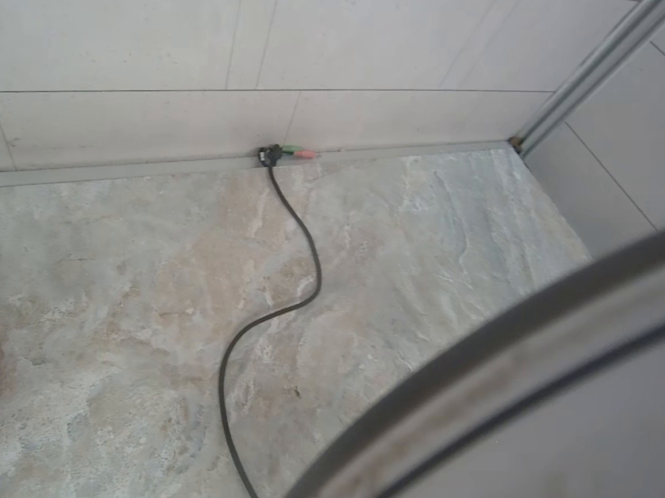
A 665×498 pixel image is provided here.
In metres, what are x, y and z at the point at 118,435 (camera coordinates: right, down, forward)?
(-0.174, 0.142, 0.272)

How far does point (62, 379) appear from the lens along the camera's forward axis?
0.275 m

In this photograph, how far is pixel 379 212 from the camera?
1.783 ft

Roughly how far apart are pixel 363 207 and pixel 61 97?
36.7 cm

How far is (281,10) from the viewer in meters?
0.414

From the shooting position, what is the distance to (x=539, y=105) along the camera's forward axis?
0.756 meters

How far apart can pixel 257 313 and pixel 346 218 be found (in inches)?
7.17

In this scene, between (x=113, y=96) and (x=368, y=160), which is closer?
(x=113, y=96)

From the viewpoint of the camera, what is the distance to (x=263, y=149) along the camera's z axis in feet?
1.728

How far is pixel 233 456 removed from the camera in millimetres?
299

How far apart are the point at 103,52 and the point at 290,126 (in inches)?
9.53

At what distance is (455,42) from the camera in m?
0.561

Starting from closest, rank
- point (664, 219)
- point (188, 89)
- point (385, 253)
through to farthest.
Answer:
point (188, 89) → point (385, 253) → point (664, 219)

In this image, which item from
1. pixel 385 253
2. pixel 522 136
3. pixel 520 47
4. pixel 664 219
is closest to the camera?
pixel 385 253

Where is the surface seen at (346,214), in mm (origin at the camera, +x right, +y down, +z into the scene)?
(11, -38, 516)

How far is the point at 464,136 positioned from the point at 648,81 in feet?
0.723

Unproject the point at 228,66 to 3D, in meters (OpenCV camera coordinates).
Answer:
(-0.117, -0.182, 0.428)

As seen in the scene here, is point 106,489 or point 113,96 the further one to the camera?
point 113,96

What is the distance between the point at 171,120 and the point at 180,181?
2.59 inches

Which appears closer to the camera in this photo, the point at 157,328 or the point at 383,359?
the point at 157,328

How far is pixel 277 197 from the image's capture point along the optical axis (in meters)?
0.486

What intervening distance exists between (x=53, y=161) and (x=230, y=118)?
0.698ft

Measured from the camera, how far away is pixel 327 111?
21.59 inches
